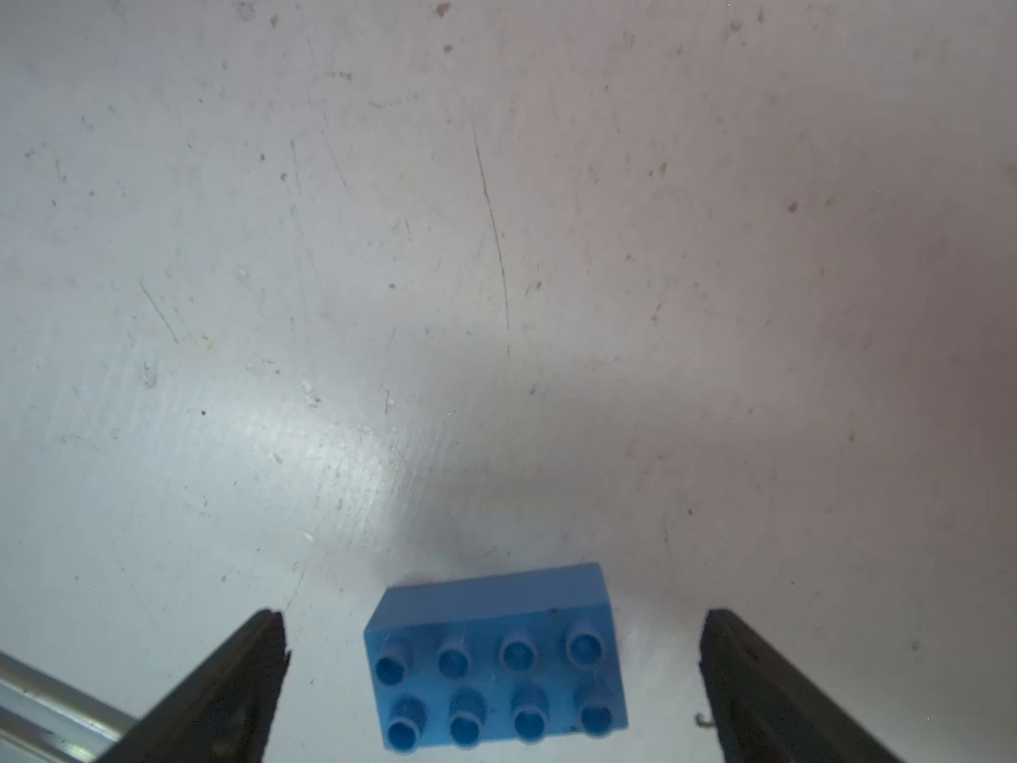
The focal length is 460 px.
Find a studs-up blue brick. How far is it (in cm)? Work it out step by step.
Position in the image: (493, 658)
Edges: (371, 676), (616, 647)
Size in pixels = sqrt((616 - 371)^2 + (676 - 647)^2) = 247 px
True size: about 6.0 cm
Depth = focal length * true size / size in pixels = 460 * 6.0 / 247 = 11.2 cm
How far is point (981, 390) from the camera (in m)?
0.124
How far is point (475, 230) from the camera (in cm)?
13.0
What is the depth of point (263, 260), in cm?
13.5
